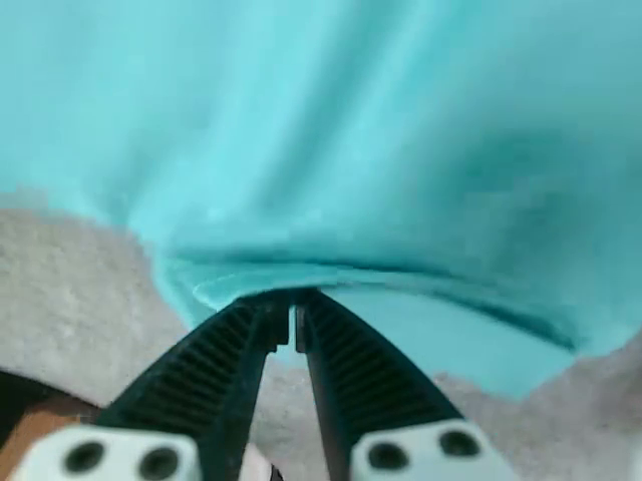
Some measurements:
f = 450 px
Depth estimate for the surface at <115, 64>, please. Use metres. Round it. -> Approximately 0.11 metres.
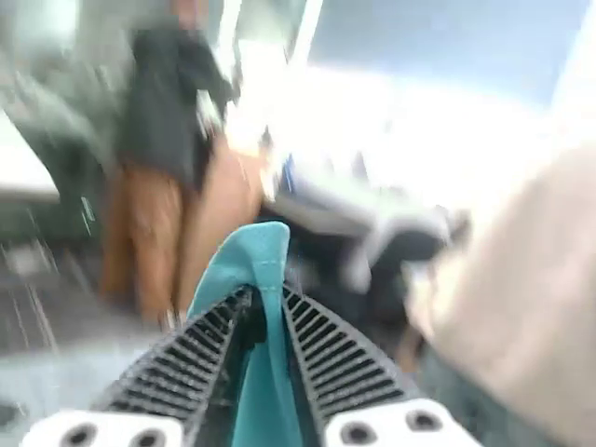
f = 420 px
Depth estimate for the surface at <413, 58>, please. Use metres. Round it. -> Approximately 2.37 metres.
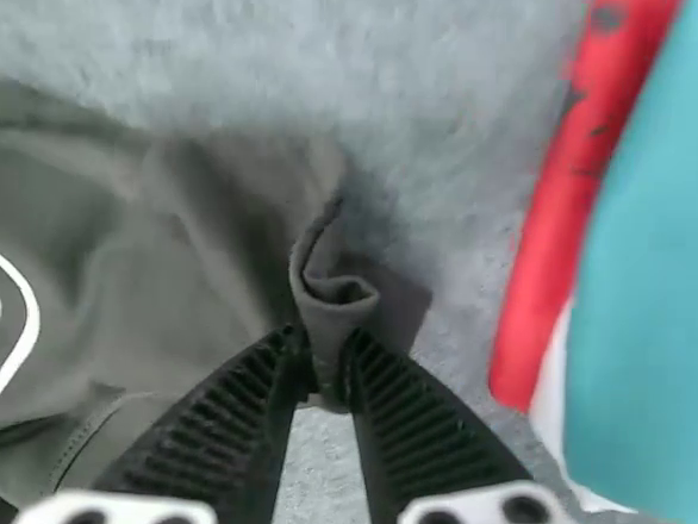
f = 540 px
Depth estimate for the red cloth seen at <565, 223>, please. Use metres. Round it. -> Approximately 0.18 metres.
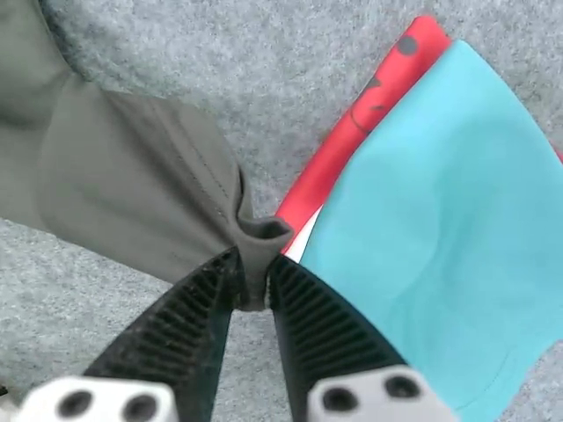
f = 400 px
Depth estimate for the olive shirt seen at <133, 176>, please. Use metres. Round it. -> Approximately 0.19 metres.
